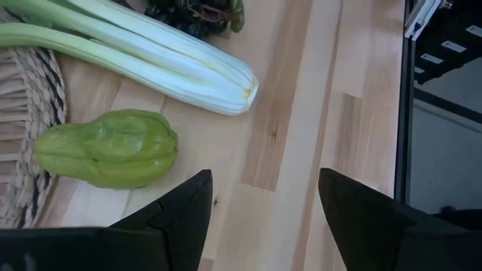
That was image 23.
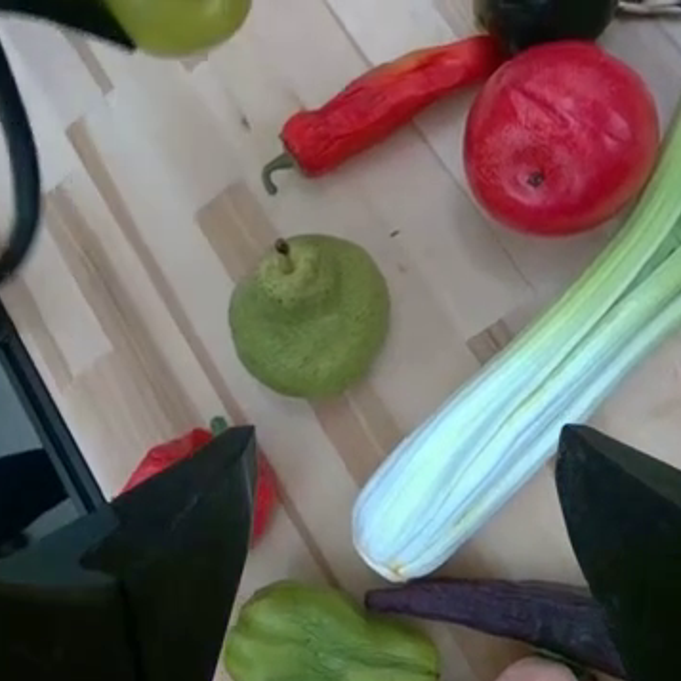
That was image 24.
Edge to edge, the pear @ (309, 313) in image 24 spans 7.9 cm.
